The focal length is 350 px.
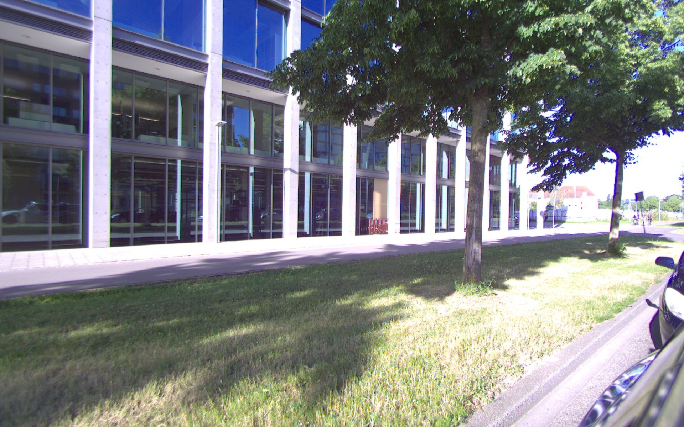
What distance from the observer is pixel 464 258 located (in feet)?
21.1

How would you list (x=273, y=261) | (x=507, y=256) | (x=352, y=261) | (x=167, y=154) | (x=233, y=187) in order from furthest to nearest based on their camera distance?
(x=233, y=187)
(x=167, y=154)
(x=507, y=256)
(x=352, y=261)
(x=273, y=261)

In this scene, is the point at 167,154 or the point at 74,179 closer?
the point at 74,179

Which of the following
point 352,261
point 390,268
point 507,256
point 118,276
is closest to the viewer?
point 118,276

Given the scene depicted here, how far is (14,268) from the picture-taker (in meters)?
8.05

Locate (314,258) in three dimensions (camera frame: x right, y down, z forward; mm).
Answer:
(-690, 1407, 10604)

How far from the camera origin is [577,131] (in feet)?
41.0

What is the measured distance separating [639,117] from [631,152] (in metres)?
3.79

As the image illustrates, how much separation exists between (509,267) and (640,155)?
827cm

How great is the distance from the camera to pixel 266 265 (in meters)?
9.17

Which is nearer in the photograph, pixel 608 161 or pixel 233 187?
pixel 608 161

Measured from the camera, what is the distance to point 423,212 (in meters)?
28.7

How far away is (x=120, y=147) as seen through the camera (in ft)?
44.4

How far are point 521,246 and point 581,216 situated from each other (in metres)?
44.5

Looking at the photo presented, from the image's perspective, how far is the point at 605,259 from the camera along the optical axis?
35.4 feet

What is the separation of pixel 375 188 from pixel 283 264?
1435 cm

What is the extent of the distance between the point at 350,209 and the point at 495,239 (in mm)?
8078

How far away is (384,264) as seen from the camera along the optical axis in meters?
9.57

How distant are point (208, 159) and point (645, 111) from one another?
15.9 metres

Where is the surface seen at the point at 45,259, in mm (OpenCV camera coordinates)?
(-7580, 1248, 9186)

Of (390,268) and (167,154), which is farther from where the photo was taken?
(167,154)

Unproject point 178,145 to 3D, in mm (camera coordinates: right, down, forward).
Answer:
(-6756, -2621, 15004)

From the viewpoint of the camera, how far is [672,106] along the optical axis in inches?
421
